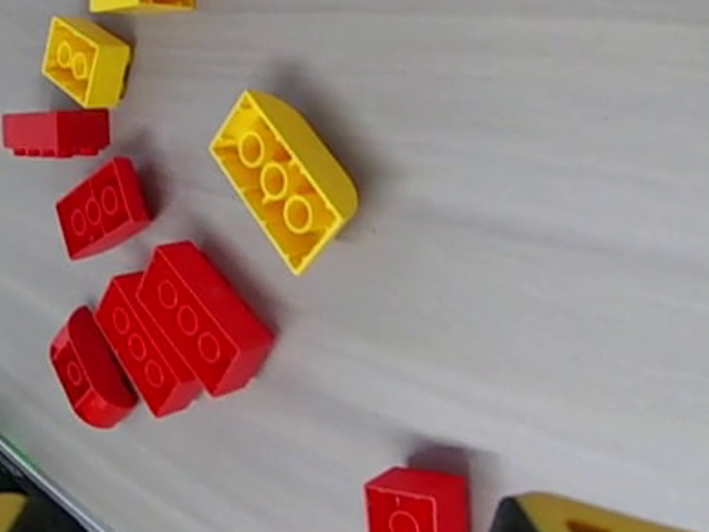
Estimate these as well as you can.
Question: Which way must the yellow brick seen at [280, 167] move to reach the red lego seen at [413, 507], left or right?
Answer: right

Question: To land on the yellow brick seen at [280, 167], should the red lego seen at [413, 507] move up or down on screen?
Answer: up

